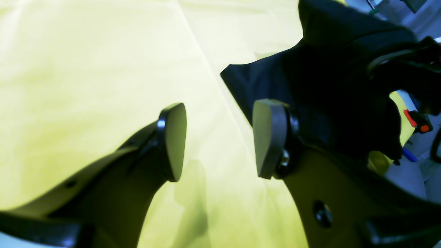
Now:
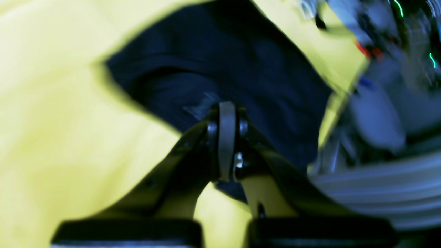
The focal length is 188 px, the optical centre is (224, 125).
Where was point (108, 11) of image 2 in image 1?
[204, 29]
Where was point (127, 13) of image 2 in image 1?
[217, 34]
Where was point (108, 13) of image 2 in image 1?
[204, 30]
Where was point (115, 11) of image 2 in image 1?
[209, 30]
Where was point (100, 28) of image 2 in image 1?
[196, 40]
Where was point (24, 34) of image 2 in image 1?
[142, 28]
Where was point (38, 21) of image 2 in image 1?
[154, 21]
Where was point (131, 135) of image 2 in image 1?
[198, 132]
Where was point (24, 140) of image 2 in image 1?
[118, 107]
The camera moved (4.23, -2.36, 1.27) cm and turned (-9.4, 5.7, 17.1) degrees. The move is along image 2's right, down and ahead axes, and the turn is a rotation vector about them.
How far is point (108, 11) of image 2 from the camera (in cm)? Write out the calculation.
Match in image 1: (204, 29)
Lens distortion: small
With the camera's turn undone = (204, 29) rotated by (9.4, -5.7, -17.1) degrees = (146, -2)
Disparity in x = 146 - 108 = 38 px
Pixels from centre = 146 - 224 = -78 px
Depth = (focal length · move right - pixels from centre · move ahead) / disparity = (188 · 4.23 - (-78) · 1.27) / 38 = (795.24 - (-99.06)) / 38 = 894.3 / 38 = 23.5 cm
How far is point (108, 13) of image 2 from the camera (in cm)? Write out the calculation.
Match in image 1: (204, 30)
Lens distortion: small
With the camera's turn undone = (204, 30) rotated by (9.4, -5.7, -17.1) degrees = (146, 0)
Disparity in x = 146 - 108 = 38 px
Pixels from centre = 146 - 224 = -78 px
Depth = (focal length · move right - pixels from centre · move ahead) / disparity = (188 · 4.23 - (-78) · 1.27) / 38 = (795.24 - (-99.06)) / 38 = 894.3 / 38 = 23.5 cm
